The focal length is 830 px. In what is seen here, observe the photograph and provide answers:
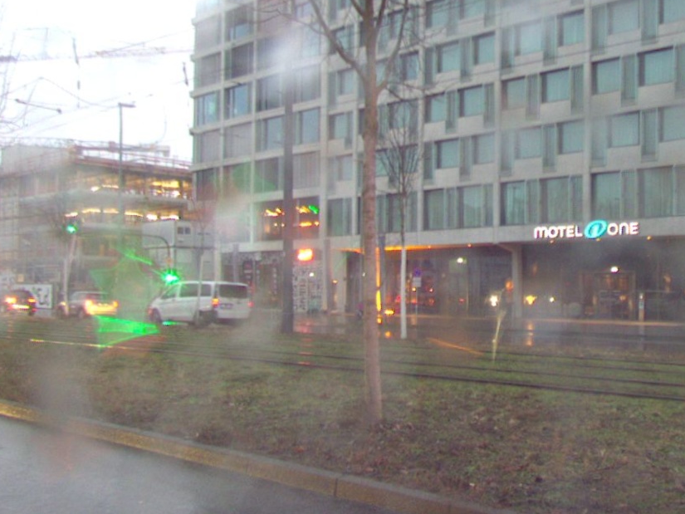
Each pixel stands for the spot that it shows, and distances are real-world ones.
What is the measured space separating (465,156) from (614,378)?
36829 millimetres

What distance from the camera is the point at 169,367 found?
1475 centimetres

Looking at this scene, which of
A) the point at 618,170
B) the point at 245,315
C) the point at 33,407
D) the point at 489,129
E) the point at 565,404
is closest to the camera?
the point at 565,404

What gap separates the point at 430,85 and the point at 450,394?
3.71 m

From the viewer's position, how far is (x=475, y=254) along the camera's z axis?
49.3 metres

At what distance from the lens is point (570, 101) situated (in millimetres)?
42376

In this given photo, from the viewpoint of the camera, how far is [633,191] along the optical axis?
3942 centimetres

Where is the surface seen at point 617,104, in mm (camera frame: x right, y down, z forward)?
(13791, -7428, 40319)

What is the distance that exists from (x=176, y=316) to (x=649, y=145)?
23.3 m

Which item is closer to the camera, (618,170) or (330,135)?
(618,170)

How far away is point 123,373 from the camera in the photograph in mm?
13802

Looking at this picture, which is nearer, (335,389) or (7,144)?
(335,389)

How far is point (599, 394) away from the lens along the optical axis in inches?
386

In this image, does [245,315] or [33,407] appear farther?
[245,315]

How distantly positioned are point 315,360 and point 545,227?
1198 inches

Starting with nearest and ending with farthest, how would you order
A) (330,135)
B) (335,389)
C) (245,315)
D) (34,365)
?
(335,389)
(34,365)
(245,315)
(330,135)

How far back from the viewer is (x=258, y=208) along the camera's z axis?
65368mm

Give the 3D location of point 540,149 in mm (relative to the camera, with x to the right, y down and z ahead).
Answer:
(10667, -5631, 43732)

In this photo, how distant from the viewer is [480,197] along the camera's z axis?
46195 mm

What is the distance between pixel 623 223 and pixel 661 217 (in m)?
1.91

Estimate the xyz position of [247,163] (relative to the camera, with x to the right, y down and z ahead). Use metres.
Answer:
(-7.20, -7.11, 66.04)

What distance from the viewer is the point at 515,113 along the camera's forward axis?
4487 cm

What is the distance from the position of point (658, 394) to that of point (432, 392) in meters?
2.75
